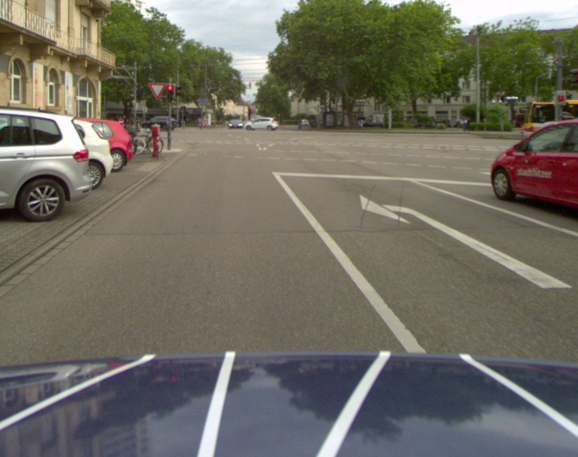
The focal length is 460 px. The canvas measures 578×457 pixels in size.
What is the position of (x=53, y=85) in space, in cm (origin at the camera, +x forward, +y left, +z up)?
(2030, 1163, 682)

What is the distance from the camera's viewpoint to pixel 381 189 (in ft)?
33.3

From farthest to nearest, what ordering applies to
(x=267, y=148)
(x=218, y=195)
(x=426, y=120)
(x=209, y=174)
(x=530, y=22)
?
1. (x=530, y=22)
2. (x=426, y=120)
3. (x=267, y=148)
4. (x=209, y=174)
5. (x=218, y=195)

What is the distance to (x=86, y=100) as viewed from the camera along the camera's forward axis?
25.2 m

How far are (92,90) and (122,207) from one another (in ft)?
70.8

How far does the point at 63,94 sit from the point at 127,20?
185 feet

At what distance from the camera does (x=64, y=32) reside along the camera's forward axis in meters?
20.6

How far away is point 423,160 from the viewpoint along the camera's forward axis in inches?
679

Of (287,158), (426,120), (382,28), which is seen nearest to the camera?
(287,158)

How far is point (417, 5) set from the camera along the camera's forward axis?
50.7 metres

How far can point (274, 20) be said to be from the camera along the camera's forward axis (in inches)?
2662

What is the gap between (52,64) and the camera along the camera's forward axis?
765 inches

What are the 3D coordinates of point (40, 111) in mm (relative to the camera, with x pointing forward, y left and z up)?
(18757, 11184, 5048)

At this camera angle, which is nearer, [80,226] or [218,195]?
[80,226]

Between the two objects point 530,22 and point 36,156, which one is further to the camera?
point 530,22

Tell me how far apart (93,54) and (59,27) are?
111 inches

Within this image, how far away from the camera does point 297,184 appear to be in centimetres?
1095

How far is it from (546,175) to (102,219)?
278 inches

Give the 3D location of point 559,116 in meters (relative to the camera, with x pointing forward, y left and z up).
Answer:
(38.42, -21.23, 9.19)

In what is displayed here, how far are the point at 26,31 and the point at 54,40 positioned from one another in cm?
283

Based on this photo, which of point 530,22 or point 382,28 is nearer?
point 382,28

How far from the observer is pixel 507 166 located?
27.8 ft

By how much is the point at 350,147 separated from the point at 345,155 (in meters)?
4.58
